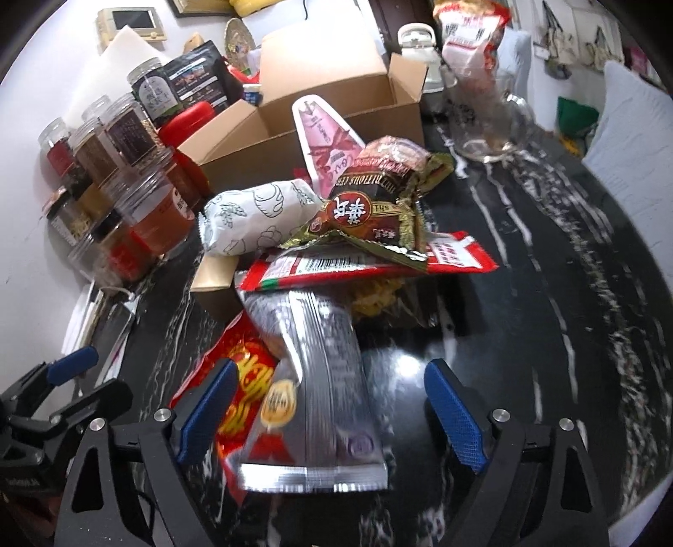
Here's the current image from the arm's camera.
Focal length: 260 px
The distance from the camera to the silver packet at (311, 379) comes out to 0.10 m.
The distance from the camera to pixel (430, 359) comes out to 0.14 m.
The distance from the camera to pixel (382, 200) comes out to 0.11 m.
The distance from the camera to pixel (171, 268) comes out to 0.29 m.
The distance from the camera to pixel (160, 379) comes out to 0.19 m.
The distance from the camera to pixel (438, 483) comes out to 0.10 m.
